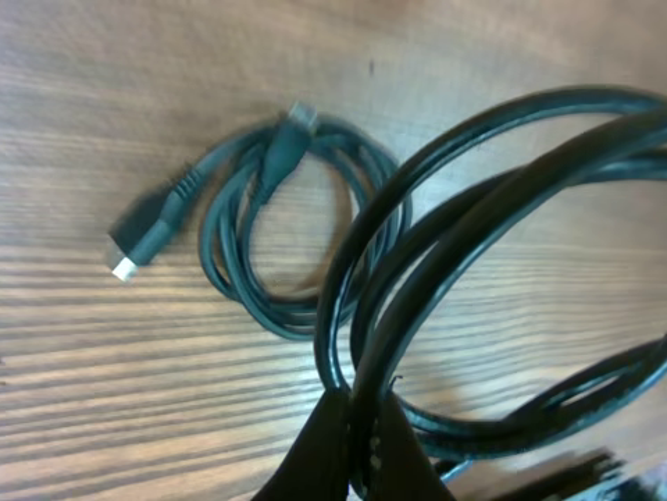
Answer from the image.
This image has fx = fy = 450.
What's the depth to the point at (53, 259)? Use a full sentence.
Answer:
The camera is separated from the point at (53, 259) by 18.2cm.
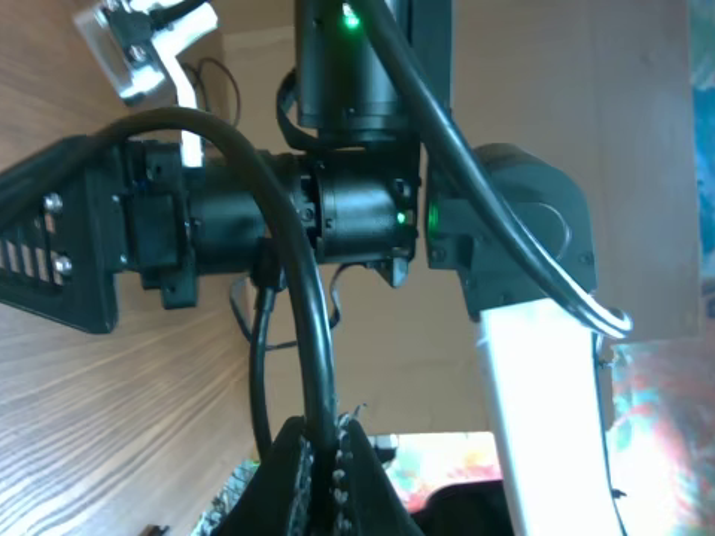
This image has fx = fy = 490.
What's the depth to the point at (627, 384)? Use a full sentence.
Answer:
The camera is separated from the point at (627, 384) by 232.3cm.
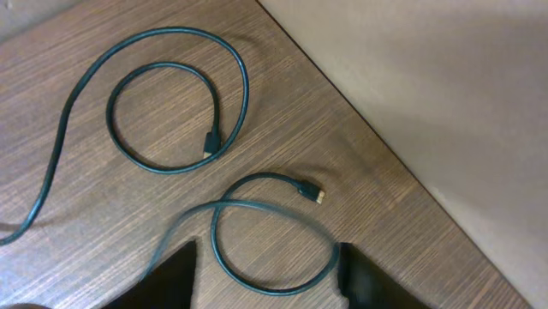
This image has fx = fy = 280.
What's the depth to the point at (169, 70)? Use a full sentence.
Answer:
The camera is separated from the point at (169, 70) by 29.6cm.
